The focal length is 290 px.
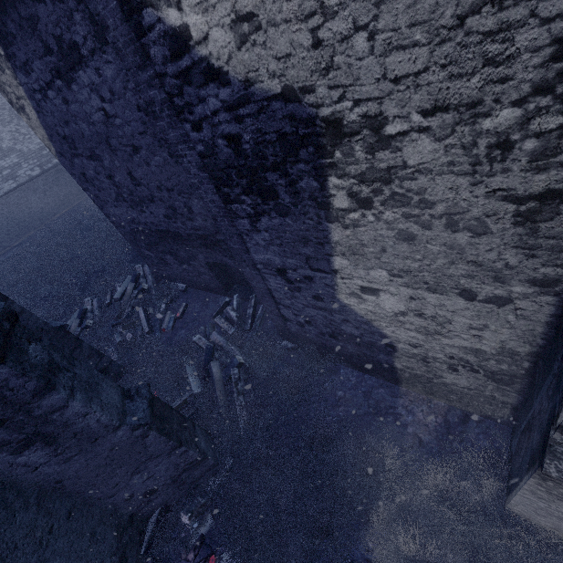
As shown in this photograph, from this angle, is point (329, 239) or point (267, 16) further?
point (329, 239)

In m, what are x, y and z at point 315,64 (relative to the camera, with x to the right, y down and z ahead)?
(0.25, -1.59, 2.14)

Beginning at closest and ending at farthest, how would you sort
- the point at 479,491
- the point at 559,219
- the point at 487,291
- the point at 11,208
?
the point at 559,219 < the point at 487,291 < the point at 479,491 < the point at 11,208

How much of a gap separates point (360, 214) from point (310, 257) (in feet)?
3.51

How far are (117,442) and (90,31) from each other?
5318 millimetres

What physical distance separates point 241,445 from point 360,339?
8.82 feet

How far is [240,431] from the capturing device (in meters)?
5.02

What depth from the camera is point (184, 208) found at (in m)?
6.06

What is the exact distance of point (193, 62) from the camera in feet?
8.80

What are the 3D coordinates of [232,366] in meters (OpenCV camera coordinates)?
(-1.00, 1.74, 5.99)

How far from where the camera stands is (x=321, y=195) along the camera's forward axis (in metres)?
2.98

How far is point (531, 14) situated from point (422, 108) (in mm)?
620

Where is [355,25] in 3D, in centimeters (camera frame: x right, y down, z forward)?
(47, -163, 185)

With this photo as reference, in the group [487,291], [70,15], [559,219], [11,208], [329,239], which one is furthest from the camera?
[11,208]

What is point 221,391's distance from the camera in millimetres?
5724

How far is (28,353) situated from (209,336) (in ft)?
14.3

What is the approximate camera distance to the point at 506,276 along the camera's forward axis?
2.50 metres

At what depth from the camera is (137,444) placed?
3.72 m

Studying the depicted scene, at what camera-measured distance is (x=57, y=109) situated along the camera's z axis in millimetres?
5856

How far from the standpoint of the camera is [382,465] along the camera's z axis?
414 cm

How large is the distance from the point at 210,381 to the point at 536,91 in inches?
247

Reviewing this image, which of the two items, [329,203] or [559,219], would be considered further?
[329,203]

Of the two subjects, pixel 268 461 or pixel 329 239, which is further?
pixel 268 461
